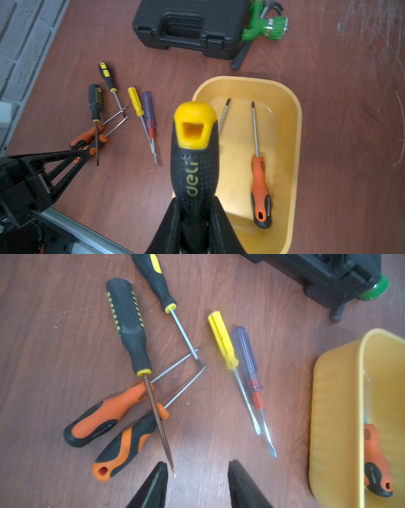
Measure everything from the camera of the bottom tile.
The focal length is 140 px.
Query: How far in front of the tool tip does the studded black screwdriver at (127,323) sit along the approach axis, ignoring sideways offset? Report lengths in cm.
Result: 8.1 cm
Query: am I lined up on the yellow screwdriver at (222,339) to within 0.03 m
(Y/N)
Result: N
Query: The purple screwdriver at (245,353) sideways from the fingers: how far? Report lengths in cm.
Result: right 5.9 cm
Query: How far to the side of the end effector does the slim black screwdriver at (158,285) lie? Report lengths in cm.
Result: left 4.6 cm
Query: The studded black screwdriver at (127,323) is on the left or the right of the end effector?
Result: left
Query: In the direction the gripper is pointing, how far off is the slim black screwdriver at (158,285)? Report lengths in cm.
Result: 12.3 cm
